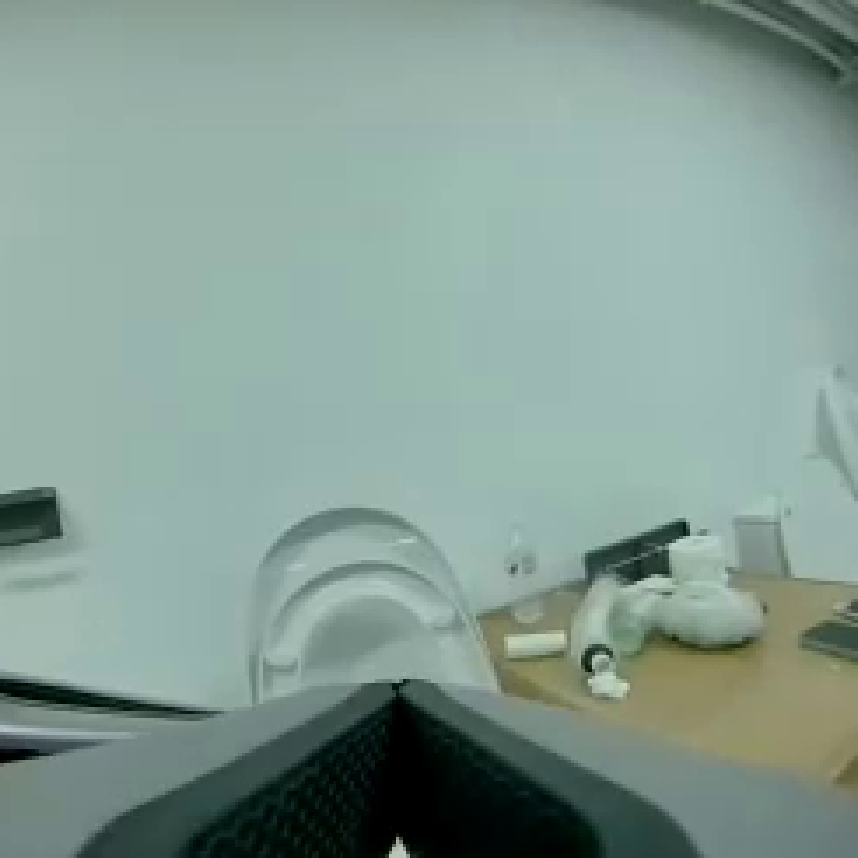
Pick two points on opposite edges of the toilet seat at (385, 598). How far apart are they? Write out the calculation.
True size ~ 31.6 cm
Edge pixels: (255, 608), (461, 593)
Size in the image = sqrt((461 - 255)**2 + (608 - 593)**2) = 207 px
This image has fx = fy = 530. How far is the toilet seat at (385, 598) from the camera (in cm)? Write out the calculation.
Depth = focal length * true size / size in the image = 530 * 31.6 / 207 = 80.9 cm
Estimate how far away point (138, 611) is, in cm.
92.0
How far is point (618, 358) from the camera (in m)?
1.321
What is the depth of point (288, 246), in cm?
108.5
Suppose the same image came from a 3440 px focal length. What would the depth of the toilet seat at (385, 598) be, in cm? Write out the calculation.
Depth = focal length * true size / size in the image = 3440 * 31.6 / 207 = 525.1 cm
